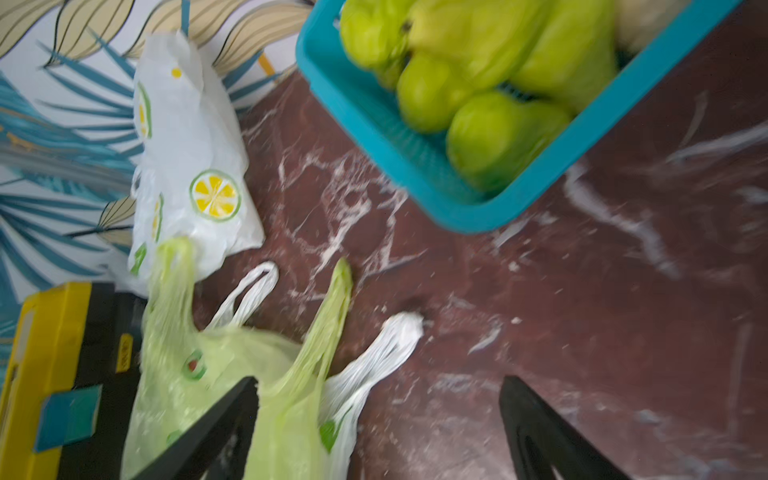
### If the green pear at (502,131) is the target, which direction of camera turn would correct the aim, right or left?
right

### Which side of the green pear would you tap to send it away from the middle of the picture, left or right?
left

